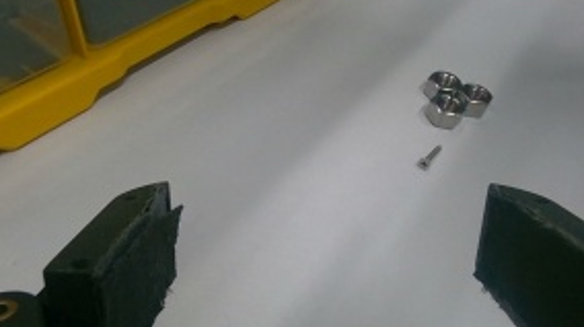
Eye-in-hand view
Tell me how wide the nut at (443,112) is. It's about 0.020 m across.
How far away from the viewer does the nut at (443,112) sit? About 0.278 m from the camera.
